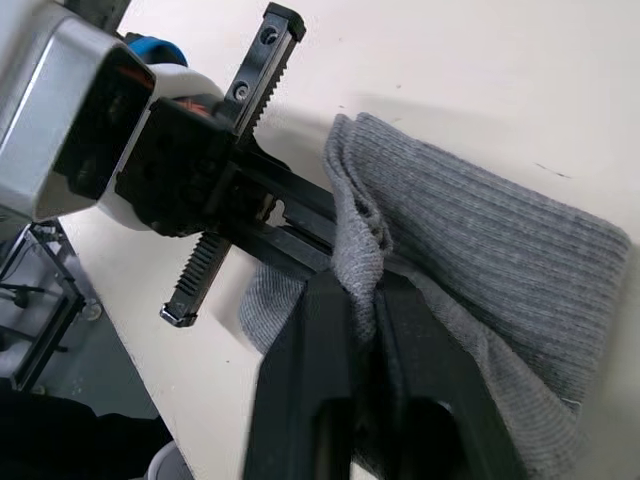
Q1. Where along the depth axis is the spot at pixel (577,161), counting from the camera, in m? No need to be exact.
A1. 0.11 m

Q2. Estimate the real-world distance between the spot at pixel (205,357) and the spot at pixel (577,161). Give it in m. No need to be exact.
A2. 0.16 m

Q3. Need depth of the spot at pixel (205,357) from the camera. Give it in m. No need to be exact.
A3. 0.17 m

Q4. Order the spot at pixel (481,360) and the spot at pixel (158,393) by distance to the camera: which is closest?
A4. the spot at pixel (481,360)

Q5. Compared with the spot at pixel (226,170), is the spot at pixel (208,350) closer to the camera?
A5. no

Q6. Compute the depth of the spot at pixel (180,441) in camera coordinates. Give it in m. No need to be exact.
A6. 0.17 m

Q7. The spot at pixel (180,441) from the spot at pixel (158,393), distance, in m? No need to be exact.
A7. 0.03 m

